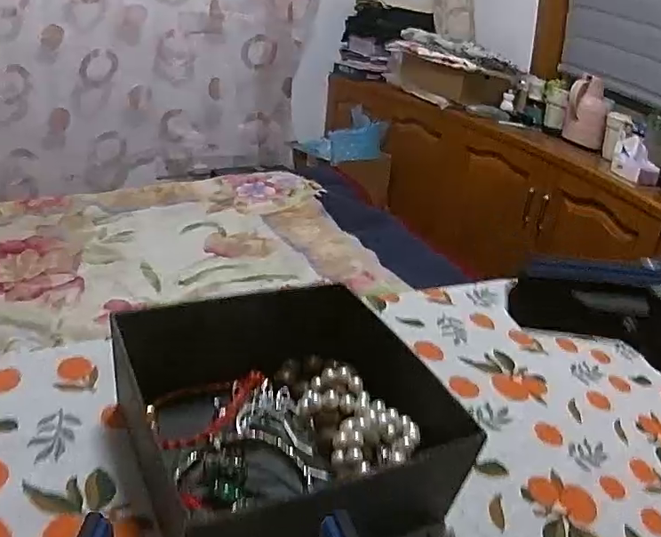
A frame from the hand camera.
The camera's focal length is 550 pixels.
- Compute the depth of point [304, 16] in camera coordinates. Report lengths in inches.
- 82.6 in
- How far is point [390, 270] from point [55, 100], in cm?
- 141.1 cm
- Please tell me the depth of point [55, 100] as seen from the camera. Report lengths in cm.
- 175.8 cm
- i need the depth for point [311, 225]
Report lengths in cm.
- 127.5 cm
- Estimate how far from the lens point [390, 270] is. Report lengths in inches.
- 44.5 in
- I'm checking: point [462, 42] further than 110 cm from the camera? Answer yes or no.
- yes
